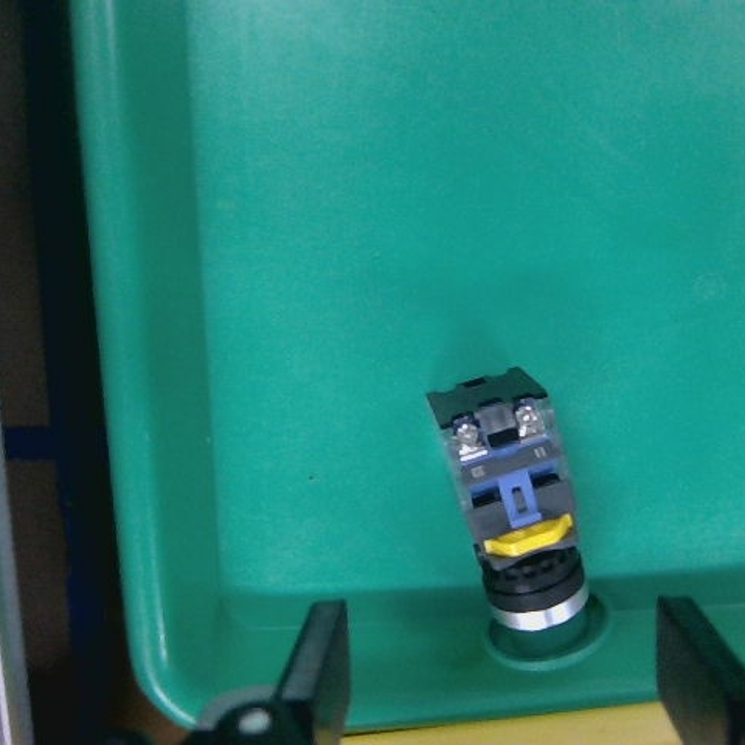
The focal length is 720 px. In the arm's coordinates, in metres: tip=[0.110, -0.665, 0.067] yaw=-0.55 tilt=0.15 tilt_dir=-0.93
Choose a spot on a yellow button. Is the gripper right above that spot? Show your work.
Yellow button: pixel (542, 534)
Going straight down, the gripper lands at: (455, 522)
Gap right in the image: about 0.019 m
Gap up in the image: about 0.008 m
Image right, in the arm's axes = (cos(yaw), sin(yaw)) = (cos(-0.55), sin(-0.55)) = (0.853, -0.523)
Image up, in the arm's axes = (-sin(yaw), cos(yaw)) = (0.523, 0.853)
Move = gap right * image right + gap up * image up = 0.019 * (0.853, -0.523) + 0.008 * (0.523, 0.853) = (0.020, -0.003) m
Target = tip + move = (0.110, -0.665) + (0.020, -0.003) = (0.130, -0.668) m
Length of the move = sqrt(0.020^2 + (-0.003)^2) = 0.02022 m
Lined up (within 0.02 m)? 0.02022 >= 0.02, so no
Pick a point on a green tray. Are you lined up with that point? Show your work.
Green tray: pixel (362, 205)
Going straight down, the gripper lands at: (455, 522)
Gap right in the image: about -0.025 m
Gap up in the image: about 0.096 m
Image right, in the arm's axes = (cos(yaw), sin(yaw)) = (cos(-0.55), sin(-0.55)) = (0.853, -0.523)
Image up, in the arm's axes = (-sin(yaw), cos(yaw)) = (0.523, 0.853)
Move = gap right * image right + gap up * image up = -0.025 * (0.853, -0.523) + 0.096 * (0.523, 0.853) = (0.029, 0.095) m
Target = tip + move = (0.110, -0.665) + (0.029, 0.095) = (0.139, -0.570) m
Length of the move = sqrt(0.029^2 + 0.095^2) = 0.099 m
Lined up (within 0.02 m)? 0.099 >= 0.02, so no
